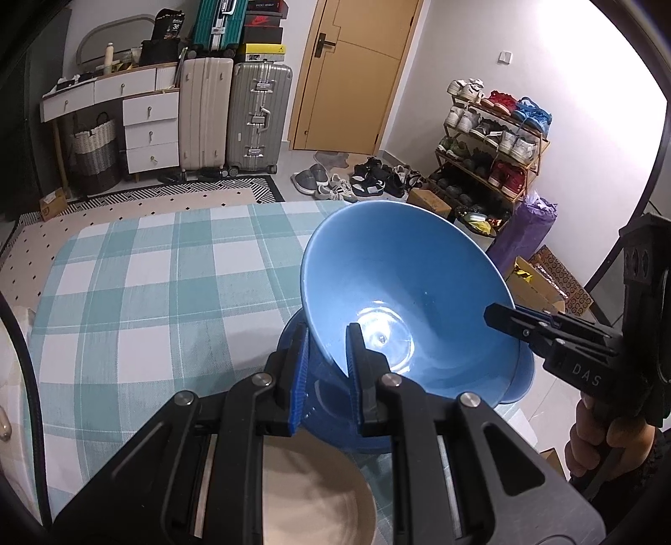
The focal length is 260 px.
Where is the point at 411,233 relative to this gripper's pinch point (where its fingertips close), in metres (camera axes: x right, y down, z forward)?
(0.075, -0.060, 0.095)

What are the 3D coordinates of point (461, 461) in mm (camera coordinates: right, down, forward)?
(37, 56, 48)

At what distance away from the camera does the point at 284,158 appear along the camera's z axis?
2349mm

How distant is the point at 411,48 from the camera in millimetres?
2099

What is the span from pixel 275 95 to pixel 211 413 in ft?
6.29

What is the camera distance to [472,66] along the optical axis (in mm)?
1654

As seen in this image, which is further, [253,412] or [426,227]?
[426,227]

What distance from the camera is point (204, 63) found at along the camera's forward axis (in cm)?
115.3

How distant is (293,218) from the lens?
0.63 m

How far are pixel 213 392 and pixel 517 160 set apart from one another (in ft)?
6.33

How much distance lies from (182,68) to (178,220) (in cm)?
141.0

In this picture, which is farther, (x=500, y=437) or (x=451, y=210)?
(x=451, y=210)

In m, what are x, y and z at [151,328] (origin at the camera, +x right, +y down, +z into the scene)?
(-0.285, 0.109, 0.334)

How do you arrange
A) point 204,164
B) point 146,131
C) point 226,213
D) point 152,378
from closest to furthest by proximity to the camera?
point 152,378 < point 226,213 < point 146,131 < point 204,164

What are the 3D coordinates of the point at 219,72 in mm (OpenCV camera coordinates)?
(-711, -1237, 1240)

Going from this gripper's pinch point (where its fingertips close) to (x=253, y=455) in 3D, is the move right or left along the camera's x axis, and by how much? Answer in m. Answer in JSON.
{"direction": "left", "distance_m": 0.018}

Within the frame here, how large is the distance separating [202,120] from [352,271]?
179.9 cm

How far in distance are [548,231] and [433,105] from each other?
5.768 ft

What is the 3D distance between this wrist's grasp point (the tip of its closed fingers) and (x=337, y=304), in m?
0.07

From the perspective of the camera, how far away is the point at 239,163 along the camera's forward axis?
70.51 inches

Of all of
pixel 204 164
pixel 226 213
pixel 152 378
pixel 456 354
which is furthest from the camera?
pixel 204 164

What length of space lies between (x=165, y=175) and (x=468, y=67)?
9.476 ft

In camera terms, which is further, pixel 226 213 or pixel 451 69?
pixel 451 69

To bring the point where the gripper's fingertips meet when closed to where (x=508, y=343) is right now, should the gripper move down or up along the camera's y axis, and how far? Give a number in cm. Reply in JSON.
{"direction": "down", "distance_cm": 3.6}

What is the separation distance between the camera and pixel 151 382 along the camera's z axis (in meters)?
0.27

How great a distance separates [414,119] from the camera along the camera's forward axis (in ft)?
8.14

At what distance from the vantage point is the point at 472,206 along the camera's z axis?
1716 millimetres
